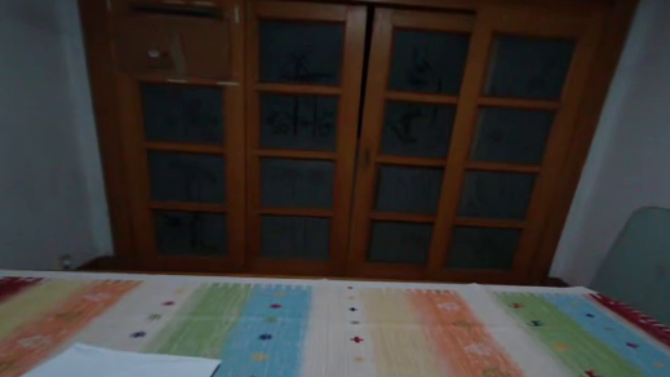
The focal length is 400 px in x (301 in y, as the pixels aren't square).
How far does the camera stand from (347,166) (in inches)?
88.76

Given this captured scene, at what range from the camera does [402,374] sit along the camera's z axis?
0.527 m

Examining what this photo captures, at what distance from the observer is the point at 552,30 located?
2.060m

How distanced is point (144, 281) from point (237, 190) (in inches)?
61.07

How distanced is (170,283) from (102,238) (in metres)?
2.006

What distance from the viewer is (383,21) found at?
204.5 centimetres

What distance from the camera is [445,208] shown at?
2.232m

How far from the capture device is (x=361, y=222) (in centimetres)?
234.4

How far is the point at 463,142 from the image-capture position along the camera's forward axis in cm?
218.1

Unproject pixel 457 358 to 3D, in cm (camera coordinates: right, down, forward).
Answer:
(19.2, 34.9, 57.4)

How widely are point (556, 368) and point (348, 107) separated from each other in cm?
187.7

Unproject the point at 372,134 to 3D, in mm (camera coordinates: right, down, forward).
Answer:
(208, -373, 2216)

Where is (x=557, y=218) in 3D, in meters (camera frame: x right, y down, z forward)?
(1.333, 0.233, 2.318)

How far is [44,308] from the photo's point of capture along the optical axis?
0.712 metres

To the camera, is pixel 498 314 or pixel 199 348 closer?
pixel 199 348

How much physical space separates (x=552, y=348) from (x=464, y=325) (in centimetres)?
15.0

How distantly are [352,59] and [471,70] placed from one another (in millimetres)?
590

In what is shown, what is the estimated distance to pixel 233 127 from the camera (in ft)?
7.326

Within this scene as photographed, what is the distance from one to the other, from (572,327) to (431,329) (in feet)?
0.929
